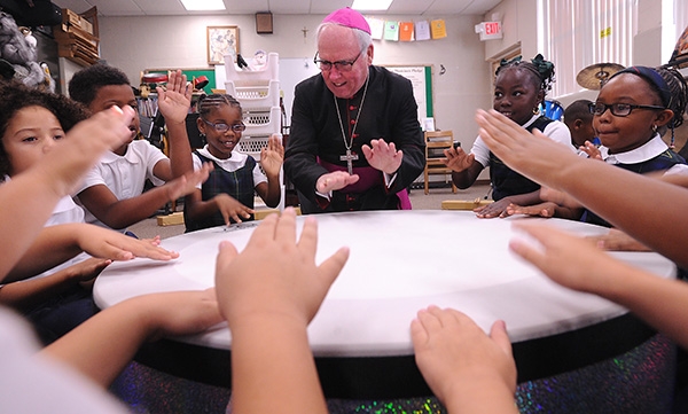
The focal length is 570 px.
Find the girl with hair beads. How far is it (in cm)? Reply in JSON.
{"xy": [524, 112], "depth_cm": 188.2}
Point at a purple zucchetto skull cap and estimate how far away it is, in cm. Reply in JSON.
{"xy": [348, 20], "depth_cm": 174.6}
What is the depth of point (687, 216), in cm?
89.5
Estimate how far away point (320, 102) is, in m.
1.890
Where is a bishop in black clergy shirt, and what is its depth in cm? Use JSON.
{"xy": [353, 127], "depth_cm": 184.8}
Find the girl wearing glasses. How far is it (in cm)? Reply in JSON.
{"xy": [633, 126], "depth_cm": 149.5}
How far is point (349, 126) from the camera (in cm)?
185.9
